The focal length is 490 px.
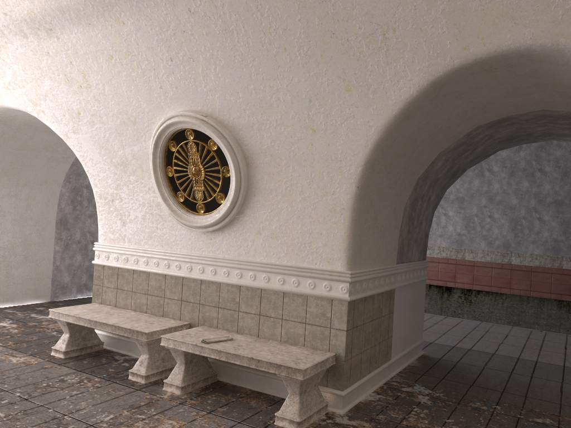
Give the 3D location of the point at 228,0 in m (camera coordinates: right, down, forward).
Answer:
(-0.45, -1.67, 3.87)

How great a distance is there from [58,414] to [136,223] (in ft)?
7.49

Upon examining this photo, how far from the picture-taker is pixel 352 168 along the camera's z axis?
4.17 metres

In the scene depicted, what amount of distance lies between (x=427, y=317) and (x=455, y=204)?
3.49 metres

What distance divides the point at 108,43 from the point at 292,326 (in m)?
3.21

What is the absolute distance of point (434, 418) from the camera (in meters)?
4.29

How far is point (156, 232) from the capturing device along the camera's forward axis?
215 inches

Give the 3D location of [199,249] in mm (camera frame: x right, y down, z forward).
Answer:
(-894, 376, 5168)

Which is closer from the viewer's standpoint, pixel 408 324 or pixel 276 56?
pixel 276 56

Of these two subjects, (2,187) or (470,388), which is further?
(2,187)

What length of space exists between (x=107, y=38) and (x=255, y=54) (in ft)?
5.21

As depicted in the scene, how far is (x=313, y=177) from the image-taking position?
4376 millimetres

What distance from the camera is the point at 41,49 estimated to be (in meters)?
5.20

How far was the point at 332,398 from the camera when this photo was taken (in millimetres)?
4332

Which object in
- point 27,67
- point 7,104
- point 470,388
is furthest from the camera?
point 7,104

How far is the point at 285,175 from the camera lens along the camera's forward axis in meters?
4.52

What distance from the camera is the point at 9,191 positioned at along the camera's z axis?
773cm

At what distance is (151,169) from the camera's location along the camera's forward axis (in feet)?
17.1

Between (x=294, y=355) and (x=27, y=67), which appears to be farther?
(x=27, y=67)

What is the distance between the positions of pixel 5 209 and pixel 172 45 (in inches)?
193

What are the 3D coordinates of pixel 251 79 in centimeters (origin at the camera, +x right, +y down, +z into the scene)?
(-30, -117, 428)

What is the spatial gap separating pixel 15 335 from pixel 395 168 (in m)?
5.02

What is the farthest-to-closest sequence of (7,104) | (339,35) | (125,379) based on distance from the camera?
(7,104) > (125,379) > (339,35)
